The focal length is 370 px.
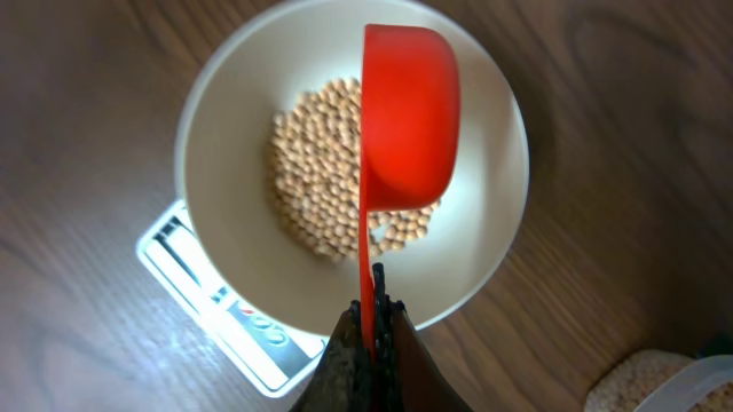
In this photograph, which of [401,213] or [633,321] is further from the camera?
[633,321]

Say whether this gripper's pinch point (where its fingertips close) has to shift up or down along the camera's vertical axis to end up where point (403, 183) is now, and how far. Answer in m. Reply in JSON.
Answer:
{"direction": "up", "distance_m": 0.041}

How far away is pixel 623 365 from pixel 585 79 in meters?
0.214

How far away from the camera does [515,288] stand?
0.278 metres

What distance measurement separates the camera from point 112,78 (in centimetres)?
28.3

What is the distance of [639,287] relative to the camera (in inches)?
10.92

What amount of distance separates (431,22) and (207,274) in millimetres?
216

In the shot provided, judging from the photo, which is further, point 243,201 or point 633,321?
point 633,321

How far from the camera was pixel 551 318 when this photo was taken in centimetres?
27.8

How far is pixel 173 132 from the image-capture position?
28.2 cm

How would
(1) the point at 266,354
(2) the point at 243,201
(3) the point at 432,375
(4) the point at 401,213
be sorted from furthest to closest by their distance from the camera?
(1) the point at 266,354, (4) the point at 401,213, (2) the point at 243,201, (3) the point at 432,375

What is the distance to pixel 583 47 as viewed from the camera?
0.280m

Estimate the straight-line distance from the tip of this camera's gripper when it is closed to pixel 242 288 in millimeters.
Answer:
103

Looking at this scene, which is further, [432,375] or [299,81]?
[299,81]

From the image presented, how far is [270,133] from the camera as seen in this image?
0.233 metres

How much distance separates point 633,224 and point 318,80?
0.254 meters

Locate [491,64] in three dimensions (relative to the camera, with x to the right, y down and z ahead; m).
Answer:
(0.061, -0.066, 0.175)

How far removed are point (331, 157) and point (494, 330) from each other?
0.582 ft

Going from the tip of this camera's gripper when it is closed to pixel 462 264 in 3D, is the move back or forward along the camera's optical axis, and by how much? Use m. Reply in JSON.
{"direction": "forward", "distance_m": 0.102}

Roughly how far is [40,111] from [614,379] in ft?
1.545

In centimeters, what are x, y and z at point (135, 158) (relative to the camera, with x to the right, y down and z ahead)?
(-17.4, -3.5, 28.2)

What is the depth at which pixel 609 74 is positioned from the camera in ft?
0.916

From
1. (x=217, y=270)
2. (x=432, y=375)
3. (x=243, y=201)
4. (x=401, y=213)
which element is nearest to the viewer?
(x=432, y=375)

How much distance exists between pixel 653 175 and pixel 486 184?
0.556 ft

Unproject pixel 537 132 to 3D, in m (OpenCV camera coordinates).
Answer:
(0.132, -0.054, 0.279)

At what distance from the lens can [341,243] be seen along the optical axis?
235 mm

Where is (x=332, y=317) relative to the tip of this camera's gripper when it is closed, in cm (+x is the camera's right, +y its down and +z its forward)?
(-1.5, 2.3, 9.5)
